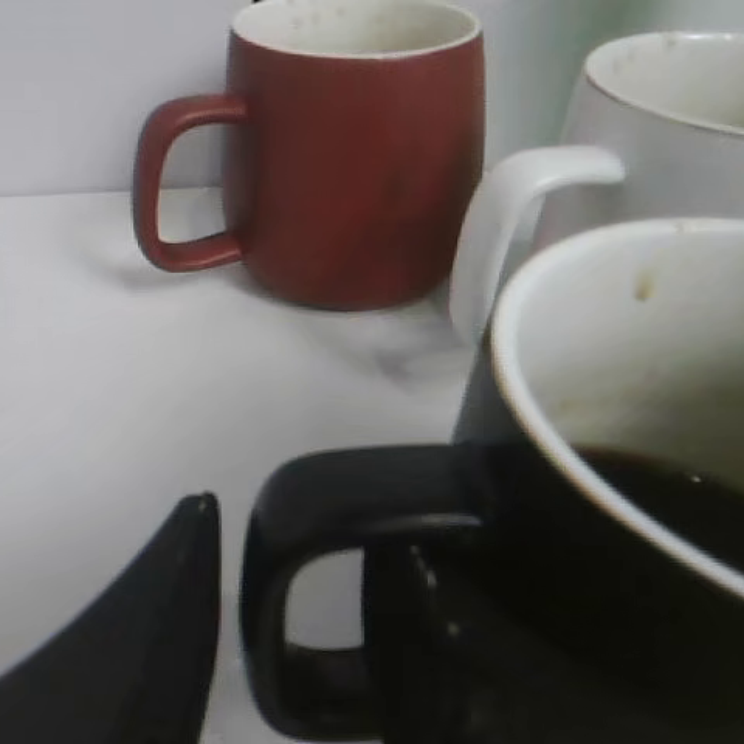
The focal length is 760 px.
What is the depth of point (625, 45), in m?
0.207
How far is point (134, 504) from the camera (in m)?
0.183
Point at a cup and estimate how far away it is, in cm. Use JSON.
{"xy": [351, 107], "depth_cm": 21.4}
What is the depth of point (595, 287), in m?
0.123
